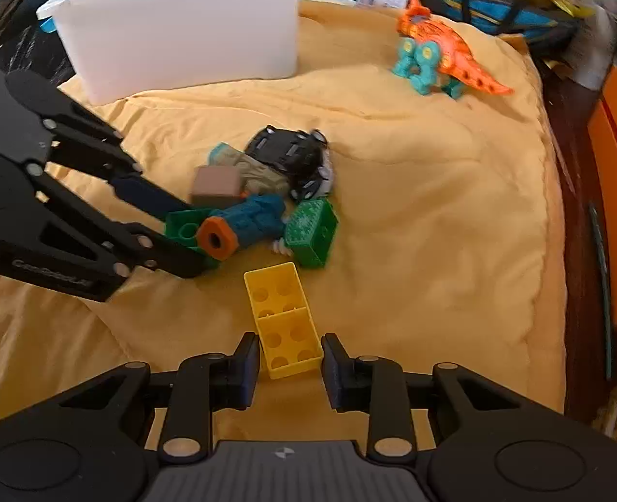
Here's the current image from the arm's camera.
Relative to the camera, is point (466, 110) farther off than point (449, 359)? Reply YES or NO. YES.
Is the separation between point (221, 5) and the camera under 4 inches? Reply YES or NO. NO.
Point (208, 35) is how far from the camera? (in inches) Along the camera's viewing axis, point (208, 35) is 11.5 inches out.
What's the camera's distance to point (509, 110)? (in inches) From the lens, point (509, 110) is about 12.0 inches away.
